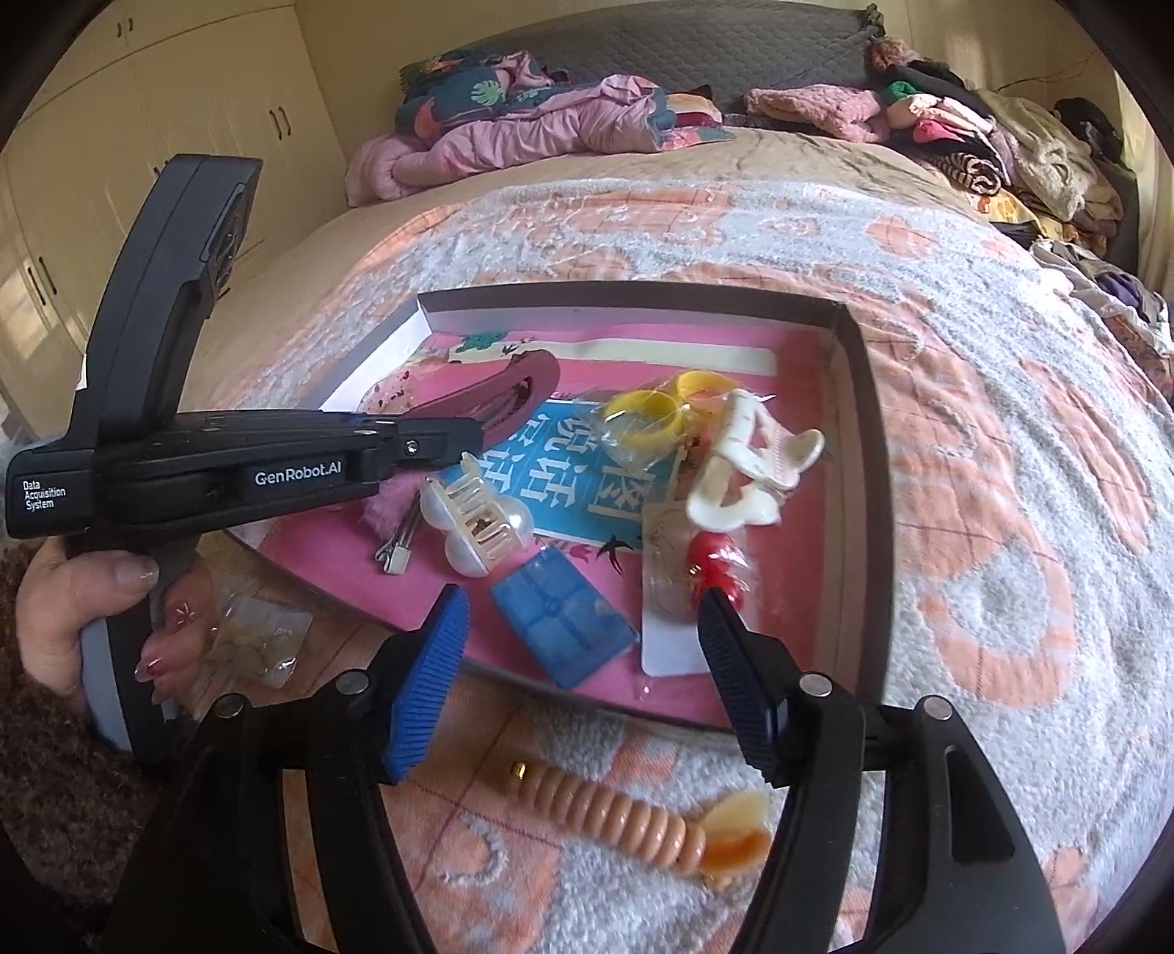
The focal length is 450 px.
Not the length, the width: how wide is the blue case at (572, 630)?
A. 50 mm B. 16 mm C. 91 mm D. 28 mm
D. 28 mm
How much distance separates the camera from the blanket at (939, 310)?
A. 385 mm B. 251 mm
B. 251 mm
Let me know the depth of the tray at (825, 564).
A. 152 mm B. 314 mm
A. 152 mm
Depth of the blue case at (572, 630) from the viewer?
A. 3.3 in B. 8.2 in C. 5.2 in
C. 5.2 in
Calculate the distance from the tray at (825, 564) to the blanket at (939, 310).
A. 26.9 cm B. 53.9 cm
A. 26.9 cm
